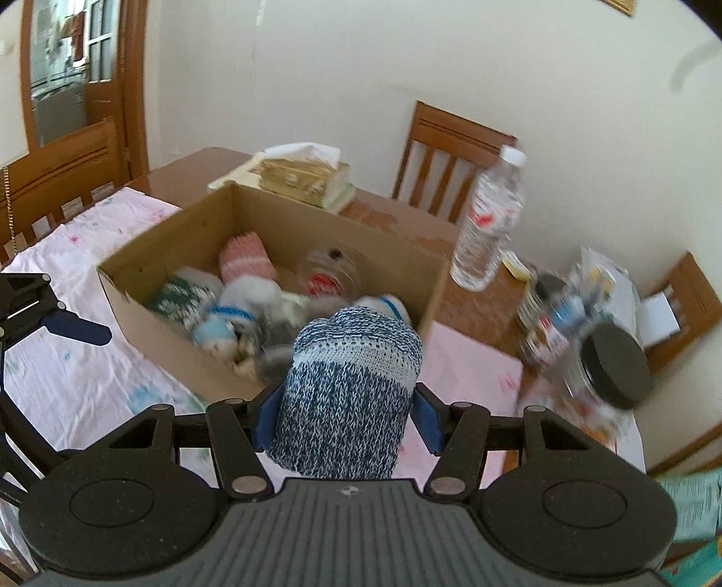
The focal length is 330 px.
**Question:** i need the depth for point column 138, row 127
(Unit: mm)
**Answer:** Estimated at 1565 mm.

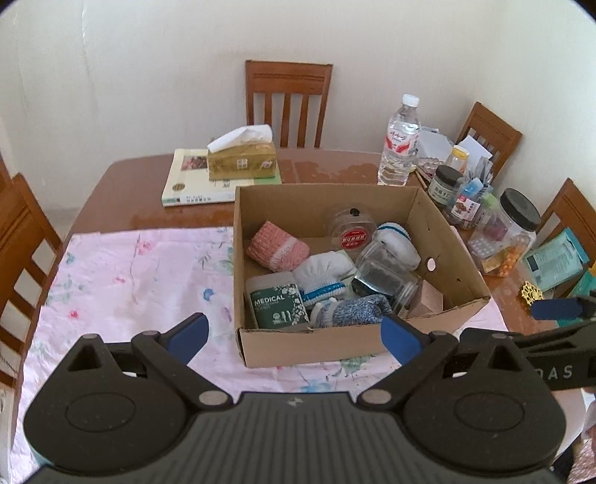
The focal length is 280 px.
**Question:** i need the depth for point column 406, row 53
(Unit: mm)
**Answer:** Estimated at 1000 mm.

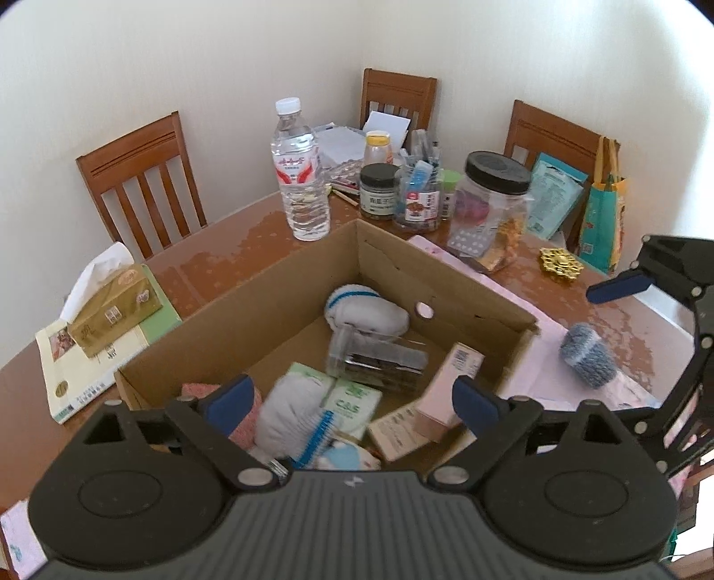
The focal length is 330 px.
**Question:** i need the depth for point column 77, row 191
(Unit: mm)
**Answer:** Estimated at 770 mm.

